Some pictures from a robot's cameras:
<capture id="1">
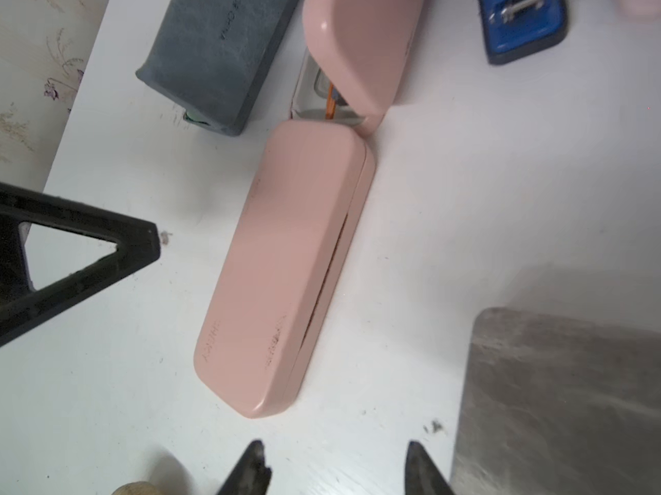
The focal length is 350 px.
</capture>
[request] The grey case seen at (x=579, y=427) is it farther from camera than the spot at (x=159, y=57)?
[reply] no
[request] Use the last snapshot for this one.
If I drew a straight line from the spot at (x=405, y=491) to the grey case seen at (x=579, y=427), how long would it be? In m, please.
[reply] Roughly 0.063 m in a straight line.
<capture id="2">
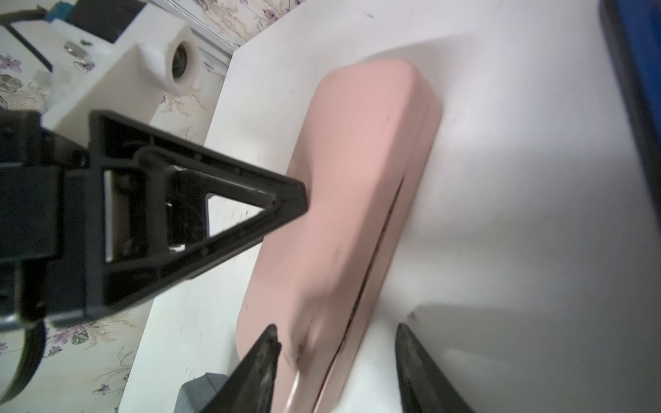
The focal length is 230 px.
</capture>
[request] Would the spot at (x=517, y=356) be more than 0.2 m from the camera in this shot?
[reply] no
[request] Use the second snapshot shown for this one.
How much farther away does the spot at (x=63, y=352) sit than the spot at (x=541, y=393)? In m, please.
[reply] 0.364 m, approximately.
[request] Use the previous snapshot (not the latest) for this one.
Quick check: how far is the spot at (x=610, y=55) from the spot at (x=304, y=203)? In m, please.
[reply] roughly 0.155 m
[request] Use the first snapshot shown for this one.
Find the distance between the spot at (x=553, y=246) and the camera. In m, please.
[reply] I'd say 0.155 m.
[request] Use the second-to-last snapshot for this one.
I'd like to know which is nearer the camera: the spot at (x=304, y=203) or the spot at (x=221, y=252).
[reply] The spot at (x=304, y=203) sits closer.
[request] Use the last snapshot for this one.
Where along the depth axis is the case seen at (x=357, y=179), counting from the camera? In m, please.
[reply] Roughly 0.094 m from the viewpoint.
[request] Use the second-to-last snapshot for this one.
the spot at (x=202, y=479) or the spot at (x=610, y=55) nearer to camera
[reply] Closer: the spot at (x=610, y=55)
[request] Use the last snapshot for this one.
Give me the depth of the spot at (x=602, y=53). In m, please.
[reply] It's about 0.071 m away.
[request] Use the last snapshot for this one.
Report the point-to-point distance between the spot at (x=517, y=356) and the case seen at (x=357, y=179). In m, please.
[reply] Roughly 0.073 m.
